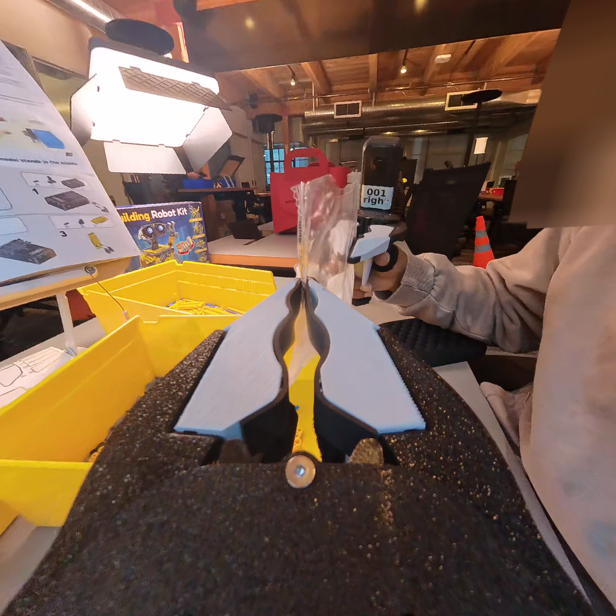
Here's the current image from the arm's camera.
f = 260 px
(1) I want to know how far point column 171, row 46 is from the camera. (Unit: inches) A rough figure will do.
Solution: Depth: 73 inches.
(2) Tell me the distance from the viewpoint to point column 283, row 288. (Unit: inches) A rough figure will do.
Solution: It's 5 inches away.
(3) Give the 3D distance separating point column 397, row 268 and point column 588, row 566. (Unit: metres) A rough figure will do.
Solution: Straight line: 0.32 metres.
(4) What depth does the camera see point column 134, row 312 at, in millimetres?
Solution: Roughly 419 millimetres.
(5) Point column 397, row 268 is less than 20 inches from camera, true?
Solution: Yes.
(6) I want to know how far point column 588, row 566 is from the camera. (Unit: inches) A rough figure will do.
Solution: Point column 588, row 566 sits about 7 inches away.
